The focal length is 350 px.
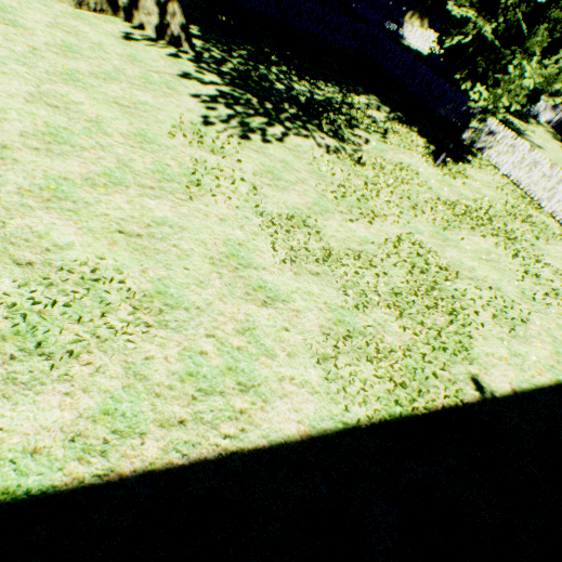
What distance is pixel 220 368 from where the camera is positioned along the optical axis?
4006mm

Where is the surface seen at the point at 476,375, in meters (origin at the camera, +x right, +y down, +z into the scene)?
(3.16, 1.53, 5.55)

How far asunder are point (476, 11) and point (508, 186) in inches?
259

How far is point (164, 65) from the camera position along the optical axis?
381 inches

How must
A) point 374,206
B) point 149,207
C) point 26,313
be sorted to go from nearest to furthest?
point 26,313 → point 149,207 → point 374,206

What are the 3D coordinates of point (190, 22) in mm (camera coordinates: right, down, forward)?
(-3417, -9678, 13499)

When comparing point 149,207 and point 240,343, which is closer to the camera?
point 240,343

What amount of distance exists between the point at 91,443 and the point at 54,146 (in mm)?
4907

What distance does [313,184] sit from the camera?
8.05m

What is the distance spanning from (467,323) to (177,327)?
205 inches

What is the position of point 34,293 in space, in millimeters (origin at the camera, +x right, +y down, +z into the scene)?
(-2749, 153, 3835)

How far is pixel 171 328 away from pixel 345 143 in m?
9.49

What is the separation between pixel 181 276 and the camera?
476cm

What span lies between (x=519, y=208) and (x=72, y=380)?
1409 centimetres

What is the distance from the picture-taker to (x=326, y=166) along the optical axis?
9.22 m

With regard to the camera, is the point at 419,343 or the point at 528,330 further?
the point at 528,330

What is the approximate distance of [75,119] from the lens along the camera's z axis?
643cm

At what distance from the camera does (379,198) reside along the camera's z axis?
871cm

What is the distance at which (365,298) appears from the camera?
5.89m

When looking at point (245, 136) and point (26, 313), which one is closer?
point (26, 313)

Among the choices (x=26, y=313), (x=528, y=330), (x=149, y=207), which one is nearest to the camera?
(x=26, y=313)

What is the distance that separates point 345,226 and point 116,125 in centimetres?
491

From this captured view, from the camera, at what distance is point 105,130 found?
653cm
